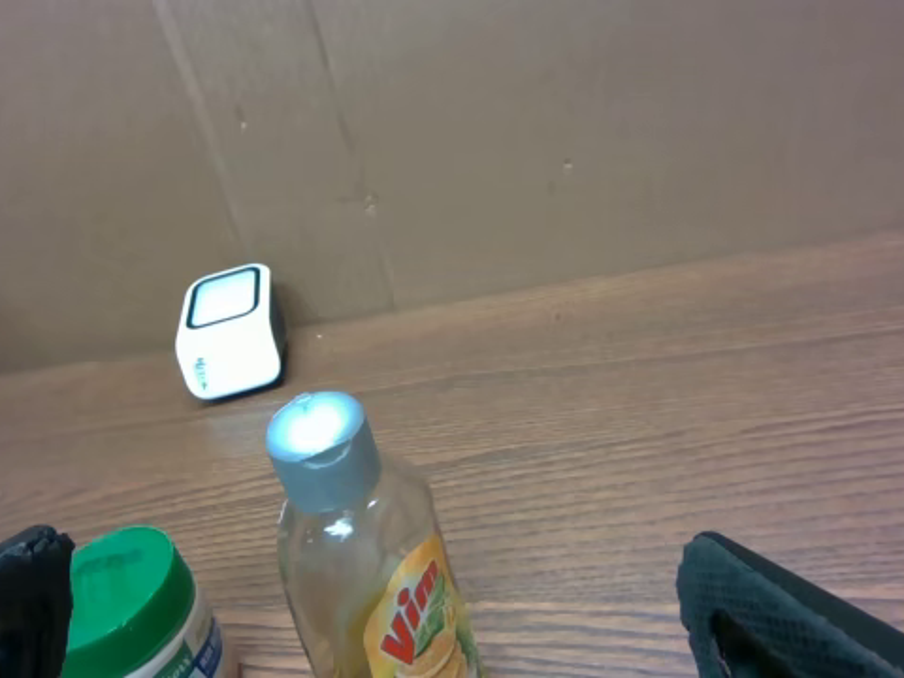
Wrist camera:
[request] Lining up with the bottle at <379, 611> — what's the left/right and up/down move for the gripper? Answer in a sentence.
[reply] For a straight-on approach to the bottle at <379, 611>, shift the end effector 0.003 m left and 0.085 m down.
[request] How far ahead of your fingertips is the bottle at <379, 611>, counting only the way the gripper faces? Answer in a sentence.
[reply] The bottle at <379, 611> lies ahead of the gripper tips, along the gripper axis, by 0.065 m.
